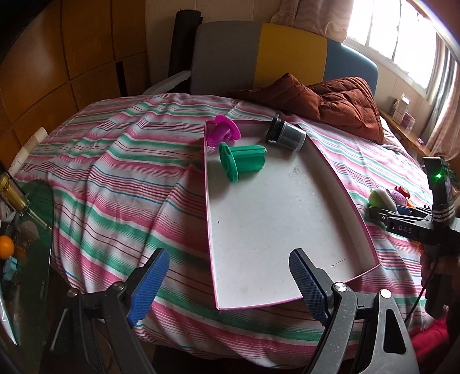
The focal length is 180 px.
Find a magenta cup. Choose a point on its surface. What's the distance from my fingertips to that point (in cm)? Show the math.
Where the fingertips would meet: at (228, 247), depth: about 13.1 cm
Magenta cup: at (223, 134), depth: about 27.4 cm
Ahead = object depth - fingertip depth = 27.4 - 13.1 = 14.3 cm
Right of the fingertips: about -0.9 cm
Down from the fingertips: about -14.4 cm
Distance = sqrt(ahead^2 + right^2 + down^2) = sqrt(14.3^2 + (-0.9)^2 + (-14.4)^2) = 20.3 cm
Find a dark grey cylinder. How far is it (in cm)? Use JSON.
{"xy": [285, 137], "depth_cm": 27.7}
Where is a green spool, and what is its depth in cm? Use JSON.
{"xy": [241, 161], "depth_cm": 23.3}
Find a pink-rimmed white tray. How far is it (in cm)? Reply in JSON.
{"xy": [339, 184], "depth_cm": 22.0}
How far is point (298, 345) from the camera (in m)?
0.123
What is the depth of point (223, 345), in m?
0.126
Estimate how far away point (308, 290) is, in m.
0.080
